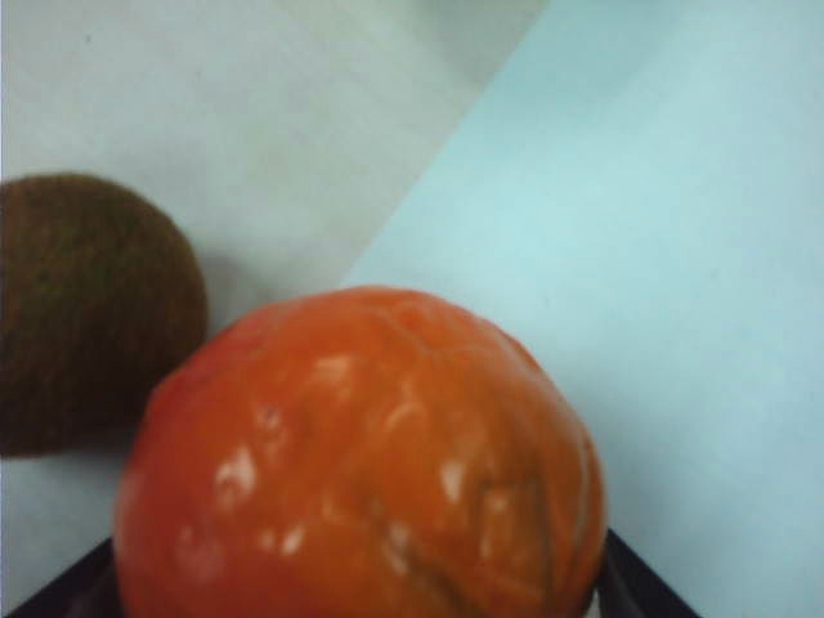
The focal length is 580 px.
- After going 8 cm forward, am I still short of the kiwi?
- nope
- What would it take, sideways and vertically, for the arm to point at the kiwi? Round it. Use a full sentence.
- Along its own axes, the gripper should go toward the kiwi by 5 cm to the left and 3 cm up.
